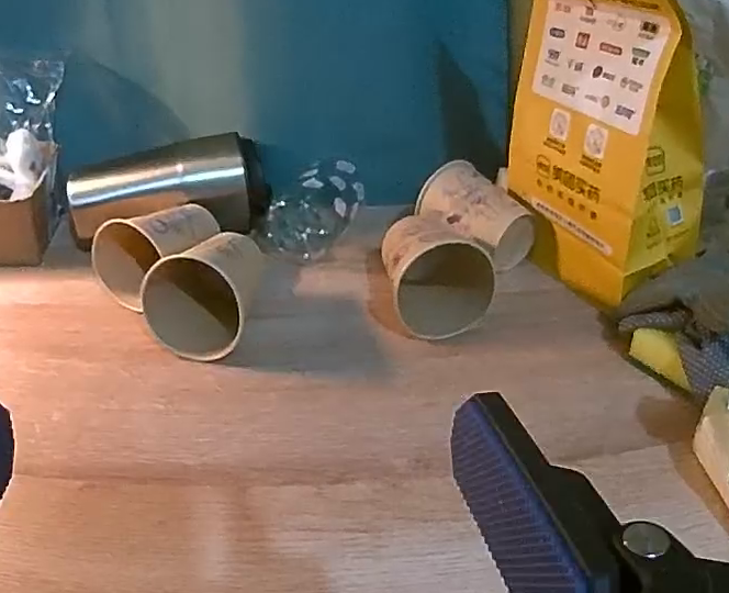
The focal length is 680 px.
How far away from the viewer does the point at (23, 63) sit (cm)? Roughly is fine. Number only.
54

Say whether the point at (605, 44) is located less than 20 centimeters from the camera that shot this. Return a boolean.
False

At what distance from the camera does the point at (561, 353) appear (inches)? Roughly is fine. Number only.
18

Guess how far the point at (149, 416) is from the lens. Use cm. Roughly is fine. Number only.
38

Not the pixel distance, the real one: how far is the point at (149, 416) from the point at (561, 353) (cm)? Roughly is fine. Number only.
28

